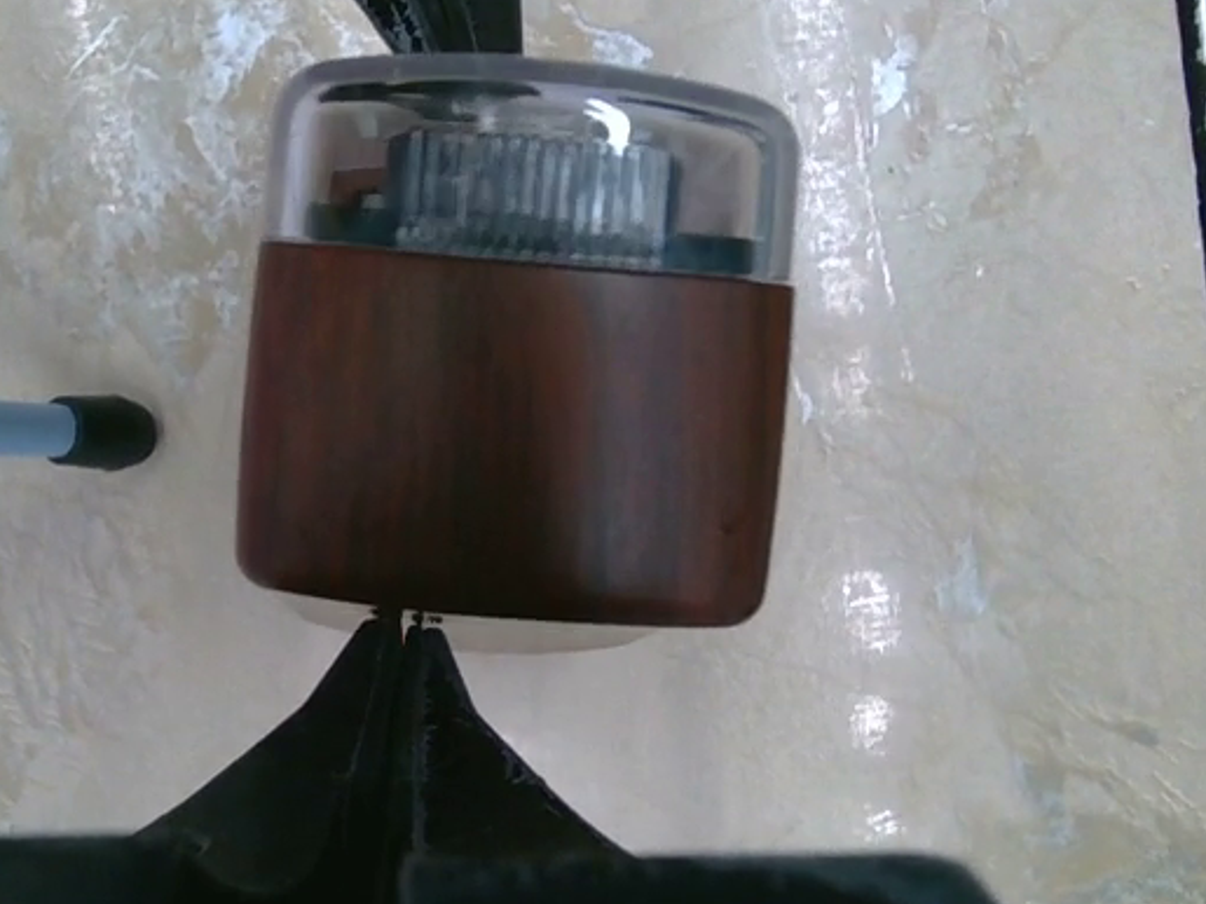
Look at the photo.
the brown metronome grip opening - 4.1 cm
